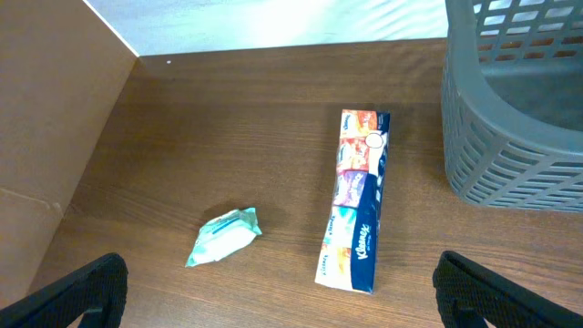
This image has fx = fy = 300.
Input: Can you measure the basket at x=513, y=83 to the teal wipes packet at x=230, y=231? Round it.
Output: about 49 cm
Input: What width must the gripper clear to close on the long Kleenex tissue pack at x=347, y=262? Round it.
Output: about 6 cm
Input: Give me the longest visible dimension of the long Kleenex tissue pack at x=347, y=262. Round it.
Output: about 26 cm
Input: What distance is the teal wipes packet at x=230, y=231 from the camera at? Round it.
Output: about 45 cm
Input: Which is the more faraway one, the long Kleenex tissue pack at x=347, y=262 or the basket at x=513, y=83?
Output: the basket
